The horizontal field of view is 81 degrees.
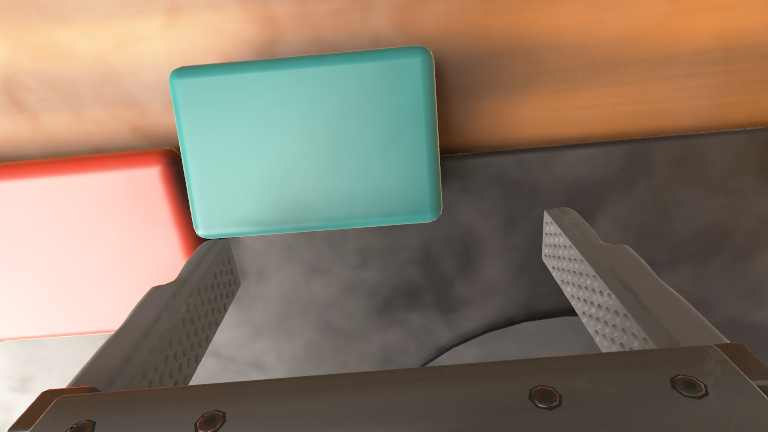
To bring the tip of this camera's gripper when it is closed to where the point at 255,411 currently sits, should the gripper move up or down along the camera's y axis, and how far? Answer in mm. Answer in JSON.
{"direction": "down", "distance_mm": 19}

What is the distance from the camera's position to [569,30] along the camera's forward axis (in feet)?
0.70

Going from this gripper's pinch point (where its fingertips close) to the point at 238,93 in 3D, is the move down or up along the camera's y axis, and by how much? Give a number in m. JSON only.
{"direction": "up", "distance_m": 0.059}

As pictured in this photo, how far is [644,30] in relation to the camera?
0.21m

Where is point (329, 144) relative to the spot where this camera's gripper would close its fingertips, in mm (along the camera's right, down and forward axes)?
(-22, -40, 13)

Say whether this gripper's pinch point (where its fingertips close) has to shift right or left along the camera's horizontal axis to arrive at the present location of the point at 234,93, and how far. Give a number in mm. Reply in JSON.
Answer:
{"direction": "left", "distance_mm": 58}

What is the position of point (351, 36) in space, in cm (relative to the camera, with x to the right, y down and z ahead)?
(-1.5, -8.5, 21.4)

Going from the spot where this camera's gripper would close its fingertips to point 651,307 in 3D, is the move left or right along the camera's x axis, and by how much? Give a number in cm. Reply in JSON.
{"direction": "right", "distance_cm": 5.9}

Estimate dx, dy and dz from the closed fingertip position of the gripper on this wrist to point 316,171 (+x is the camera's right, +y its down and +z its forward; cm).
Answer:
(-2.8, -2.9, 1.5)

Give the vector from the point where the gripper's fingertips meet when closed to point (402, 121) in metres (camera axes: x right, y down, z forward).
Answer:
(0.006, -0.048, 0.010)

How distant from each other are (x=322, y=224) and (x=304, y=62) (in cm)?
6.3

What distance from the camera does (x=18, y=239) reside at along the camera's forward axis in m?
0.22

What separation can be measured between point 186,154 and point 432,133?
9.7 cm

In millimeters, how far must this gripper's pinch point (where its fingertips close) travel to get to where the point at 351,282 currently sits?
100

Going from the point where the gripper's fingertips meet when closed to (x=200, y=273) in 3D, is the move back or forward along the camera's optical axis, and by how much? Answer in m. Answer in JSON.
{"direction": "back", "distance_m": 0.024}

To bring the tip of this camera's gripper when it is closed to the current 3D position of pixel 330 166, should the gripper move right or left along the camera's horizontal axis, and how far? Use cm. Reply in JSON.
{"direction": "left", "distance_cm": 2.2}

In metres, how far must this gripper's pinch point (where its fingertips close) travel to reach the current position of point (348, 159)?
0.04

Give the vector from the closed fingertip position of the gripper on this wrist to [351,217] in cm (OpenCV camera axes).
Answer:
(-1.4, -1.1, 1.9)

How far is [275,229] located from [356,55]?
0.07 metres

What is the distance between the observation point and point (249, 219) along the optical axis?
183 mm
